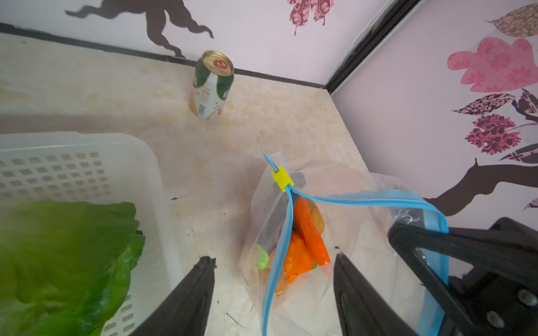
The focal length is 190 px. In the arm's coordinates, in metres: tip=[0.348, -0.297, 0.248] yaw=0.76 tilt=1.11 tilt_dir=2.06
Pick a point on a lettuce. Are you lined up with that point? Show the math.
Lettuce: pixel (71, 246)
Where the gripper would land, going straight down: (192, 283)
Gap right in the picture ≈ -0.117 m
Gap up in the picture ≈ 0.022 m
Picture right, in the arm's axes = (cos(yaw), sin(yaw)) = (cos(0.76), sin(0.76)) = (0.725, 0.689)
Picture up, in the arm's axes = (-sin(yaw), cos(yaw)) = (-0.689, 0.725)
Move = gap right × picture right + gap up × picture up = -0.117 × (0.725, 0.689) + 0.022 × (-0.689, 0.725) = (-0.100, -0.065) m
Target = tip + move = (0.348, -0.297) + (-0.100, -0.065) = (0.248, -0.362) m
Length of the move = √((-0.100)² + (-0.065)²) = 0.119 m
Lined up (within 0.02 m)? 0.119 ≥ 0.02, so no
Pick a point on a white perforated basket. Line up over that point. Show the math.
White perforated basket: pixel (60, 166)
Where the gripper would land, going straight down: (192, 283)
Gap right in the picture ≈ -0.166 m
Gap up in the picture ≈ 0.097 m
Picture right, in the arm's axes = (cos(yaw), sin(yaw)) = (cos(0.76), sin(0.76)) = (0.725, 0.689)
Picture up, in the arm's axes = (-sin(yaw), cos(yaw)) = (-0.689, 0.725)
Move = gap right × picture right + gap up × picture up = -0.166 × (0.725, 0.689) + 0.097 × (-0.689, 0.725) = (-0.187, -0.044) m
Target = tip + move = (0.348, -0.297) + (-0.187, -0.044) = (0.161, -0.341) m
Length of the move = √((-0.187)² + (-0.044)²) = 0.192 m
Lined up before the move (within 0.02 m)? 0.192 ≥ 0.02, so no
